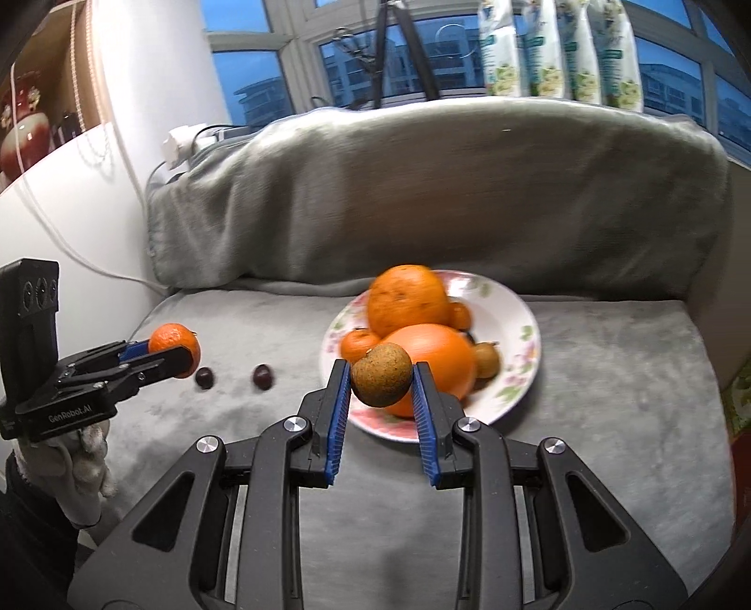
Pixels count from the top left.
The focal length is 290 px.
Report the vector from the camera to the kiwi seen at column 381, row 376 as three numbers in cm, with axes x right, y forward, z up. 0.2, 10.8, -3.1
